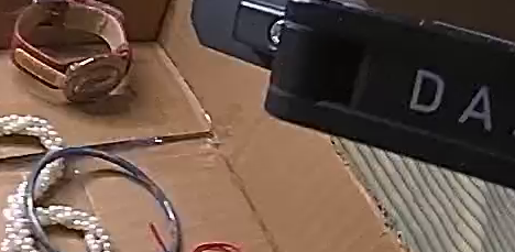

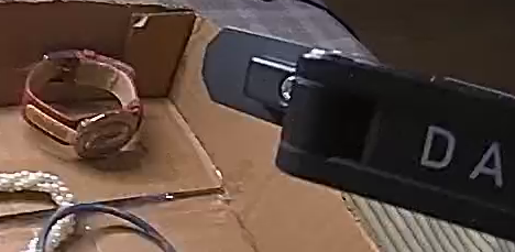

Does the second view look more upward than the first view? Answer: yes
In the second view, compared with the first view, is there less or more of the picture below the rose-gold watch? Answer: less
